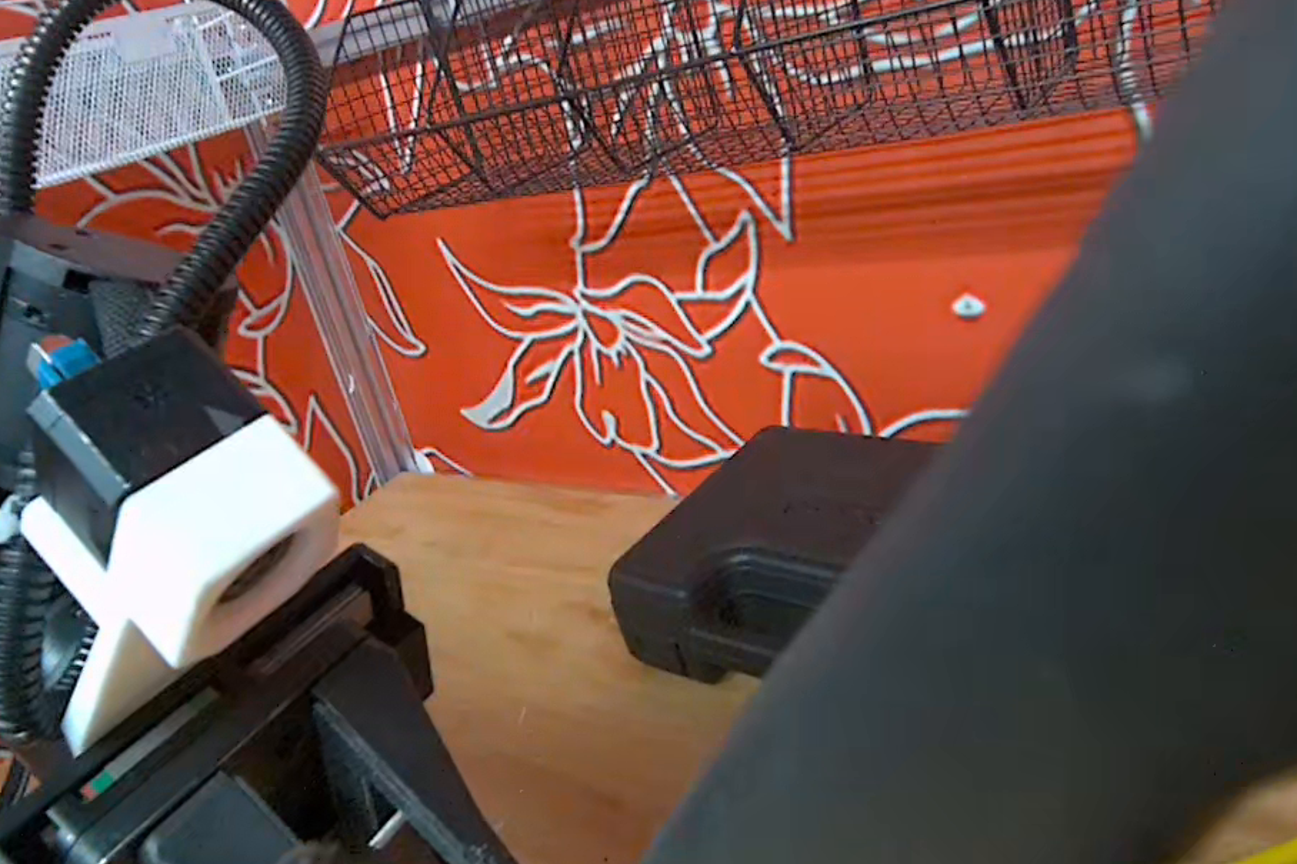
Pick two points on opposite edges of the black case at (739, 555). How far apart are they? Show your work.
Physical size ~ 18.7 cm
Edge pixels: (652, 665), (838, 433)
Size in pixels = sqrt((838 - 652)**2 + (665 - 433)**2) = 297 px
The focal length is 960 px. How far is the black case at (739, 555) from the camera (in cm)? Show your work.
Distance = focal length * physical size / size in pixels = 960 * 18.7 / 297 = 60.4 cm
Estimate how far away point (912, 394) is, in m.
0.657
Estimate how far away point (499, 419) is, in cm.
91.5
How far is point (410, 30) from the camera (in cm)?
73.8
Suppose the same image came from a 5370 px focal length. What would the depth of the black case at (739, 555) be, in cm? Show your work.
Distance = focal length * physical size / size in pixels = 5370 * 18.7 / 297 = 338.1 cm
